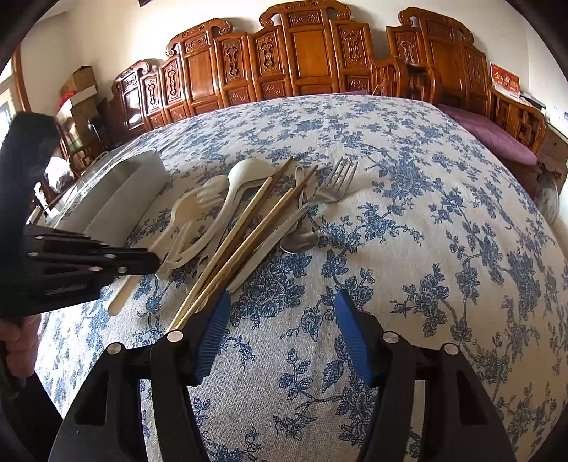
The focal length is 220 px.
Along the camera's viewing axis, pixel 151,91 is 1.141 m out.
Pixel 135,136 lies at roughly 1.380 m from the camera.
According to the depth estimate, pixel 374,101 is 0.445 m from the camera.
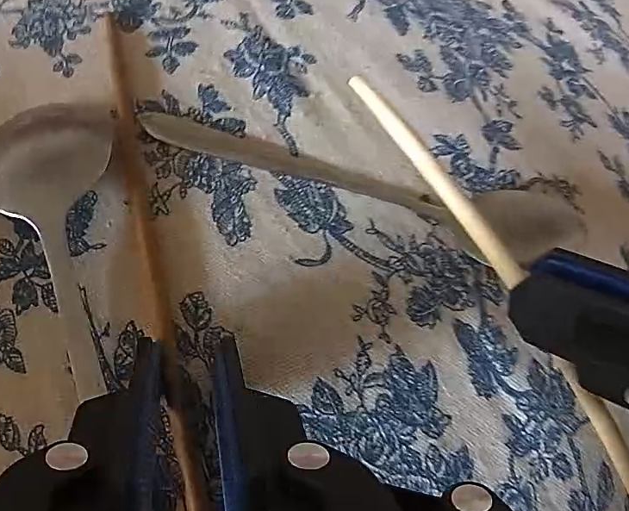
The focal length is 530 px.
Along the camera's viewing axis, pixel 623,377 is 0.092 m out.
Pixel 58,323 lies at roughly 0.126 m from the camera.
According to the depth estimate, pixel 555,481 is 0.136 m from the camera.
